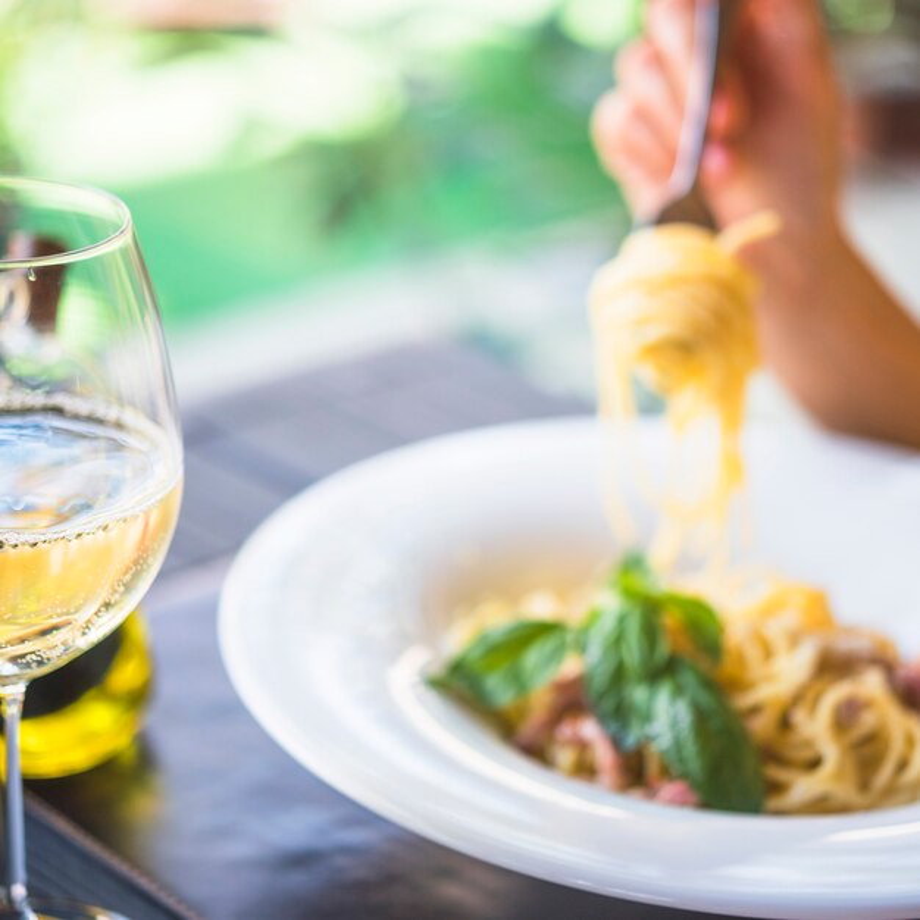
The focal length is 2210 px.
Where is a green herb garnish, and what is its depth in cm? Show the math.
Position in the image: (631, 681)
Edges: (487, 631), (754, 748)
Size in the image = √((754 − 487)² + (748 − 631)²) = 292 px
Actual size ≈ 7.9 cm
Depth = focal length × actual size ÷ size in the image = 2210 × 7.9 ÷ 292 = 59.8 cm
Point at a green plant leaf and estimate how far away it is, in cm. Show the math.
Position in the image: (623, 666)
Edges: (622, 748), (623, 600)
Size in the image = √((623 − 622)² + (748 − 600)²) = 148 px
Actual size ≈ 4.0 cm
Depth = focal length × actual size ÷ size in the image = 2210 × 4.0 ÷ 148 = 59.7 cm
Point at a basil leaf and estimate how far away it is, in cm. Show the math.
Position in the image: (704, 739)
Edges: (665, 672), (750, 811)
Size in the image = √((750 − 665)² + (811 − 672)²) = 163 px
Actual size ≈ 4.3 cm
Depth = focal length × actual size ÷ size in the image = 2210 × 4.3 ÷ 163 = 58.3 cm
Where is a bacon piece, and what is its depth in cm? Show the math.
Position in the image: (854, 651)
Edges: (817, 647), (895, 654)
Size in the image = √((895 − 817)² + (654 − 647)²) = 78 px
Actual size ≈ 2.3 cm
Depth = focal length × actual size ÷ size in the image = 2210 × 2.3 ÷ 78 = 65.2 cm
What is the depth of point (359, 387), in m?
0.84
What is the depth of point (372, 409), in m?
0.82
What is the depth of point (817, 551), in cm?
71.4
